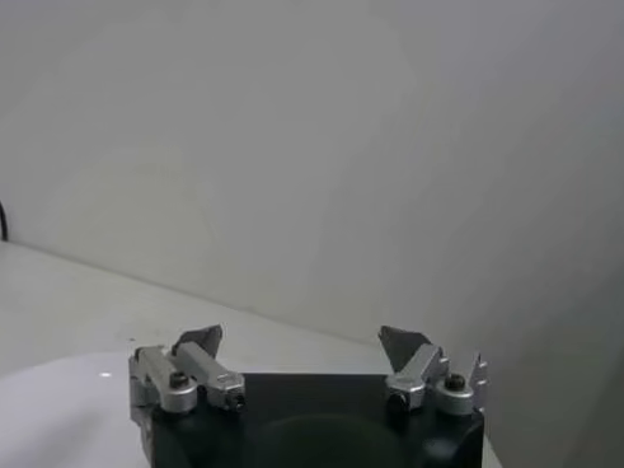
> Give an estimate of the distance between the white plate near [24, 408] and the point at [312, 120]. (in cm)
40.2 cm
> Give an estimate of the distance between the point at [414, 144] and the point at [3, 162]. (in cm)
54.9 cm
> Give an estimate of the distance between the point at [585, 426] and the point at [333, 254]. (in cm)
39.1 cm
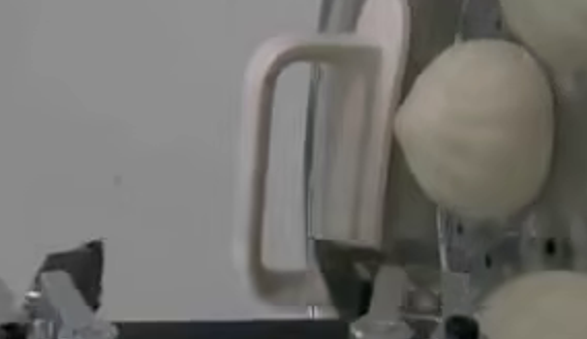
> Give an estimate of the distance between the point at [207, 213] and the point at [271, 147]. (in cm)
7.8 cm
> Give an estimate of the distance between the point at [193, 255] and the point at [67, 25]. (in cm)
21.9 cm
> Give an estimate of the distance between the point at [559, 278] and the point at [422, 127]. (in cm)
7.6 cm
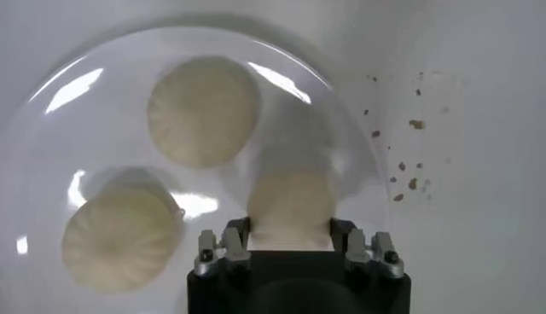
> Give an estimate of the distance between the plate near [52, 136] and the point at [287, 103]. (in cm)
18.9 cm
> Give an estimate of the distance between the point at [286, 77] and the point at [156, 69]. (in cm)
10.4 cm
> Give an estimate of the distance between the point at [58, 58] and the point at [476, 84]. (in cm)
37.5 cm
